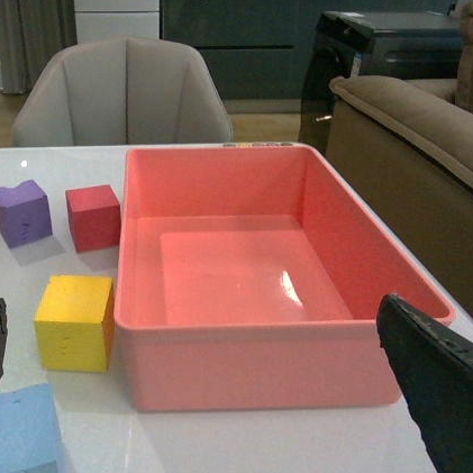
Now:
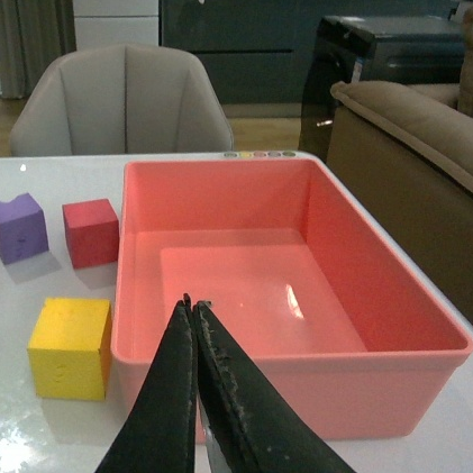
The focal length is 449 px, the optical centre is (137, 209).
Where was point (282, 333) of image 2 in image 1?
[277, 311]
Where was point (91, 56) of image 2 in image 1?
[93, 49]
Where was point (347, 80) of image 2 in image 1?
[346, 75]
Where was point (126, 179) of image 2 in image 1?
[127, 166]
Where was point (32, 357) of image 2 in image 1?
[38, 330]
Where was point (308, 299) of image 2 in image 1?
[303, 280]
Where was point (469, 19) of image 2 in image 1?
[466, 14]
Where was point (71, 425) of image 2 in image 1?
[75, 394]
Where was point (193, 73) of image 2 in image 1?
[193, 66]
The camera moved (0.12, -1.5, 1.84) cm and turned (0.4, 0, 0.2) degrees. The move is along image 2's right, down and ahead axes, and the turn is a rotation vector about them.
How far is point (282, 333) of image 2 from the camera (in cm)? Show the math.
Match in image 1: (277, 311)
Lens distortion: small
With the camera's turn undone = (277, 311) rotated by (-0.4, 0, -0.2) degrees = (278, 314)
Disparity in y = 314 - 333 = -19 px
Pixels from centre = 314 - 209 = 105 px
Depth = (focal length * move down - pixels from centre * move ahead) / disparity = (449 * (-1.5) - 105 * 1.84) / (-19) = (-673.5 - 193.2) / (-19) = -866.7 / (-19) = 45.6 cm
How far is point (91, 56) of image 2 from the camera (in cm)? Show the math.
Match in image 1: (93, 49)
Lens distortion: small
With the camera's turn undone = (93, 49) rotated by (-0.4, 0, -0.2) degrees = (93, 53)
Disparity in y = 53 - 56 = -3 px, too small to triangulate
Estimated depth ≈ 99.8 cm
